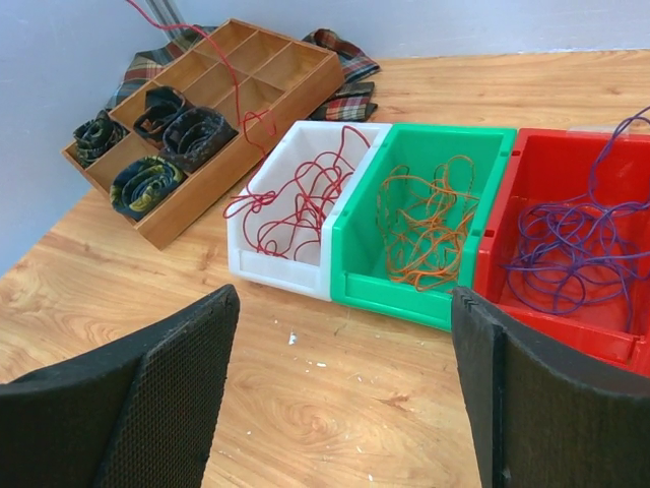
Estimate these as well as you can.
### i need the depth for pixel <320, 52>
Relative to the camera, pixel <320, 52> sits at a depth of 61.3 cm.

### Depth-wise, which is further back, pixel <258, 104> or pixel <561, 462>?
Of pixel <258, 104> and pixel <561, 462>, the one sitting further away is pixel <258, 104>.

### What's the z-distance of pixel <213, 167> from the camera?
From the viewpoint of this photo, pixel <213, 167> is 55.0 cm away.

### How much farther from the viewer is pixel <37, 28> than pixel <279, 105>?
Compared with pixel <279, 105>, pixel <37, 28> is farther from the lens by 9.7 cm.

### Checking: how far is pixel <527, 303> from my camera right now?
The photo places pixel <527, 303> at a depth of 34.0 cm.

